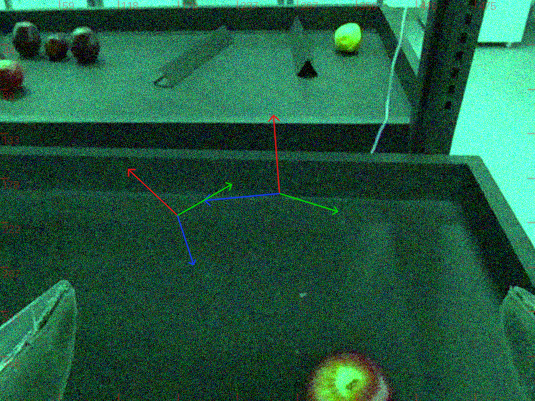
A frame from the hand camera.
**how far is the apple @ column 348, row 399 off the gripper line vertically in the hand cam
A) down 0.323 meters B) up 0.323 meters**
A)

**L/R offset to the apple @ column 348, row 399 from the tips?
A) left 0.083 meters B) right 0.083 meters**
B)

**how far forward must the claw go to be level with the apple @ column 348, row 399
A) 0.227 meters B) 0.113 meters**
A)

